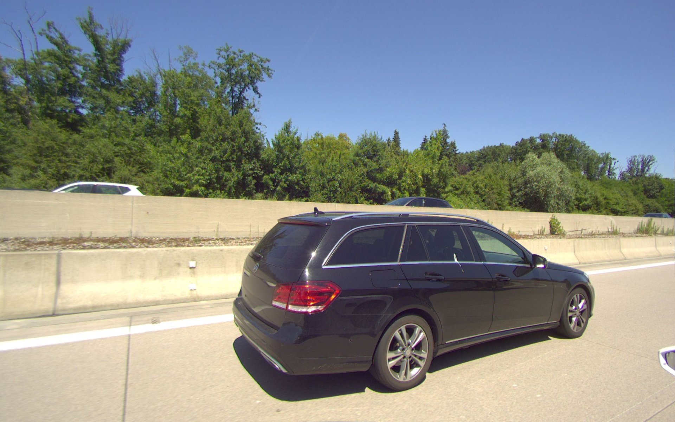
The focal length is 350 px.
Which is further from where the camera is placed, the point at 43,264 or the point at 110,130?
the point at 110,130

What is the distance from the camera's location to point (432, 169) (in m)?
45.2

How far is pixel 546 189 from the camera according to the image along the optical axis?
50.6 meters

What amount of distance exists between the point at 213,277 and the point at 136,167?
101 feet

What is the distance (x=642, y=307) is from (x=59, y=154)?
102ft

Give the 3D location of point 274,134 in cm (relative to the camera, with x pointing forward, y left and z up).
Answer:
(3075, 581, 671)

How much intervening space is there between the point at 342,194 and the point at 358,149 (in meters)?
5.69

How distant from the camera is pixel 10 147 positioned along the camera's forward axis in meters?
26.4

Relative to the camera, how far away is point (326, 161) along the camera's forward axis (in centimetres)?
3542

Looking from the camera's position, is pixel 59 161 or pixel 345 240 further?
pixel 59 161

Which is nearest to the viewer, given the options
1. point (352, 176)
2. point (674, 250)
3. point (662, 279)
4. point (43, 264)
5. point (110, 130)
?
point (43, 264)

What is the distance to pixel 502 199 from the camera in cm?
4717

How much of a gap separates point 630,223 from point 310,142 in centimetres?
4450

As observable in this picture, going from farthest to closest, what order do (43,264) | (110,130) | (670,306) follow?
(110,130)
(670,306)
(43,264)

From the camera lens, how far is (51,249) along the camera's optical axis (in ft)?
19.6

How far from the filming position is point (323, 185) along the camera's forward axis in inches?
1419

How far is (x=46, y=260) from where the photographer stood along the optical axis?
4.94 meters

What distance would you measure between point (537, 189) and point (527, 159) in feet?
17.9

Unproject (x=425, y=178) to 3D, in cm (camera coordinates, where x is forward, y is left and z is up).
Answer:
(4614, -1142, 443)

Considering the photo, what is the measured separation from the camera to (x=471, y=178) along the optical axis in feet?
155

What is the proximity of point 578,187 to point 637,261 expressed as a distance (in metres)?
60.5

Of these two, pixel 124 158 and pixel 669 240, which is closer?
pixel 669 240

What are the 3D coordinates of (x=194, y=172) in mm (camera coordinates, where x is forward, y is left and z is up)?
(27325, 11497, 3113)
